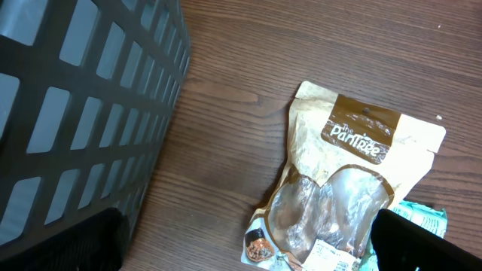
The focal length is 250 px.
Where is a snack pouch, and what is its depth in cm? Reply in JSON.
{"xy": [362, 147], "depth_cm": 25.9}
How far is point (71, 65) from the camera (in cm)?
10.0
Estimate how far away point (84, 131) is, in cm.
12.6
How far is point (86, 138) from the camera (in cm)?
12.9
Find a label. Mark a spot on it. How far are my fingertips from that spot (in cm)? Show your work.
Where the fingertips would meet: pixel (239, 222), depth ≈ 9.5 cm
Label: pixel (360, 126), depth ≈ 26.1 cm
Ahead = object depth − fingertip depth = 26.1 − 9.5 = 16.6 cm
Right of the fingertips ≈ 12.8 cm
Down from the fingertips ≈ -4.4 cm
Total distance = √(ahead² + right² + down²) = √(16.6² + 12.8² + (-4.4)²) = 21.4 cm
